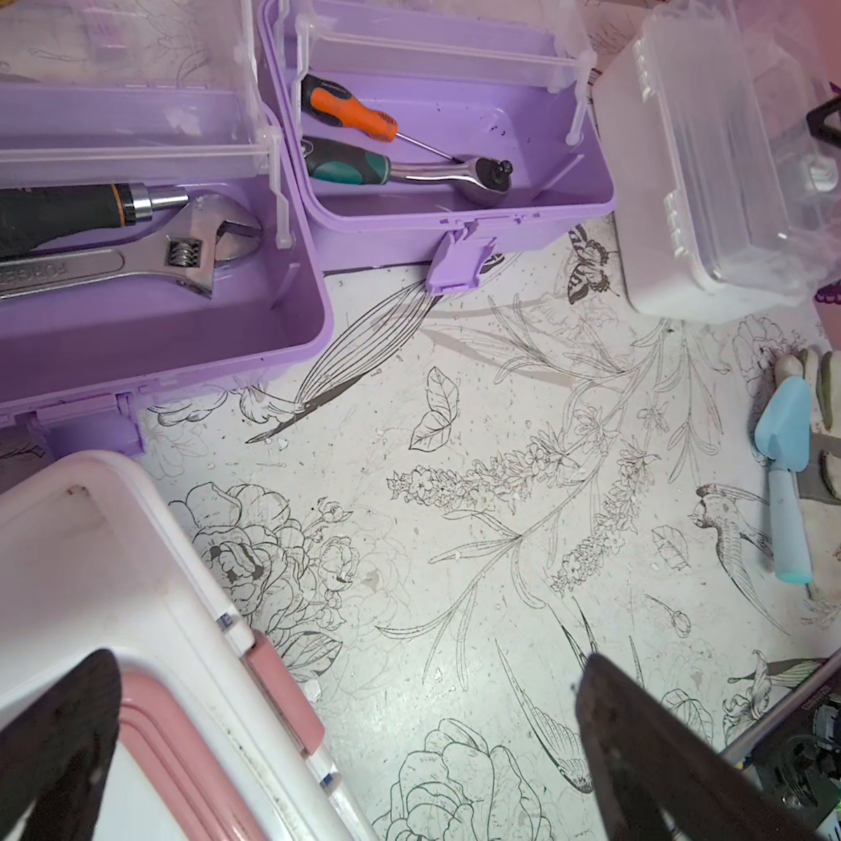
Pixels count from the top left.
Figure out whether the pink handle seen at (185, 759) lies left or right of the hand.
=> Left.
Along the gripper's pointing direction, would the pink handle seen at (185, 759) lie beyond a 6 centimetres advance?
=> Nope.
